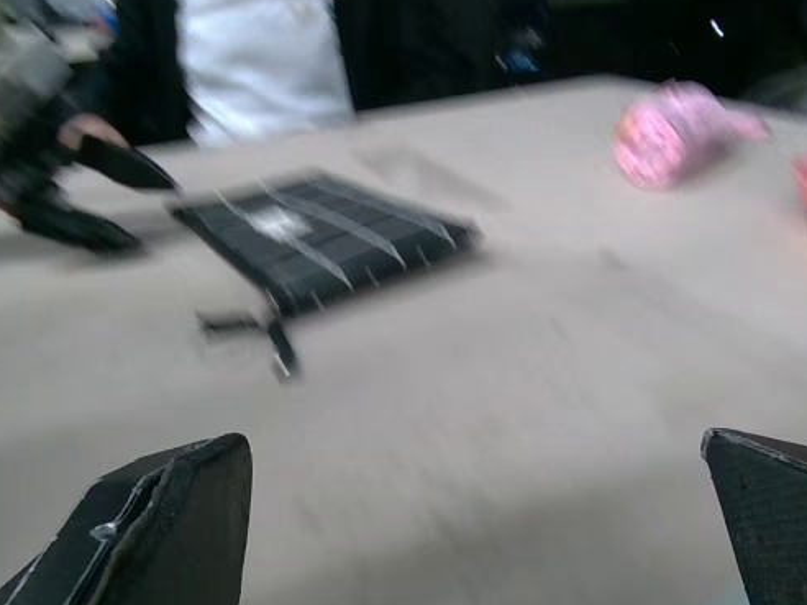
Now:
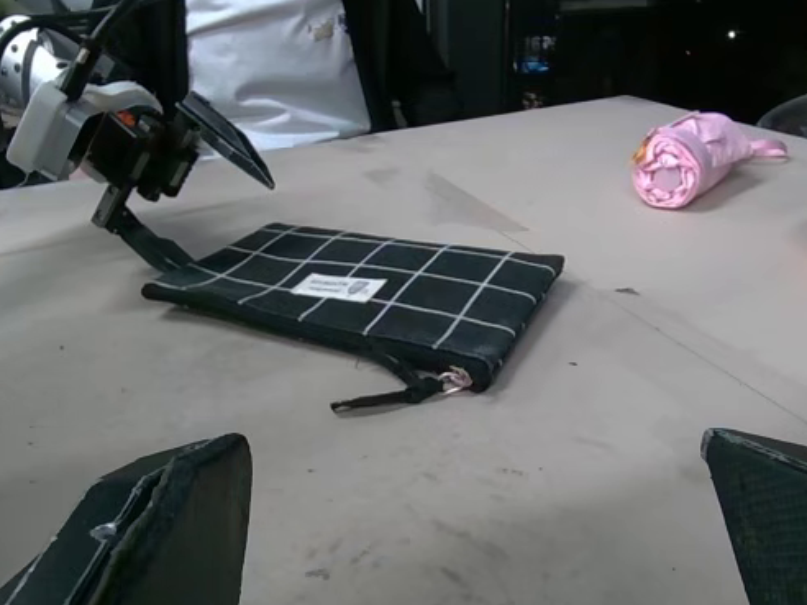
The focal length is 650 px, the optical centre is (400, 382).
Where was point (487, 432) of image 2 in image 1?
[477, 398]
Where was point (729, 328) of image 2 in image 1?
[716, 296]
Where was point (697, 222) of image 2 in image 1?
[684, 198]
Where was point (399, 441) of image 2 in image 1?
[388, 409]
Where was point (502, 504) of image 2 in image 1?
[493, 466]
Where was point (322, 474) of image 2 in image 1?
[311, 441]
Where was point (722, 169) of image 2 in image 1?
[707, 146]
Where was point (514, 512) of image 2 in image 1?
[505, 474]
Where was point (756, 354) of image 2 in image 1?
[744, 321]
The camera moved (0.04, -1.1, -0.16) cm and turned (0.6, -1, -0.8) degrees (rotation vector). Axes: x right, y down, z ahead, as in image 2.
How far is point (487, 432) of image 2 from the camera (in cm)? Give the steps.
Match in image 1: (477, 398)
Lens distortion: small
With the camera's turn undone = (477, 398) rotated by (-0.6, 1, 0.8) degrees = (488, 406)
Disparity in y = 406 - 432 = -26 px
Pixels from centre = 406 - 382 = 24 px
Depth = (focal length · move down - pixels from centre · move ahead) / disparity = (650 · (-1.1) - 24 · (-0.16)) / (-26) = (-715 - (-3.84)) / (-26) = -711.16 / (-26) = 27.4 cm
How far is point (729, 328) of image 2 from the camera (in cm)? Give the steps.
Match in image 1: (716, 296)
Lens distortion: small
With the camera's turn undone = (716, 296) rotated by (-0.6, 1, 0.8) degrees = (731, 307)
Disparity in y = 307 - 328 = -21 px
Pixels from centre = 307 - 382 = -75 px
Depth = (focal length · move down - pixels from centre · move ahead) / disparity = (650 · (-1.1) - (-75) · (-0.16)) / (-21) = (-715 - 12) / (-21) = -727 / (-21) = 34.6 cm
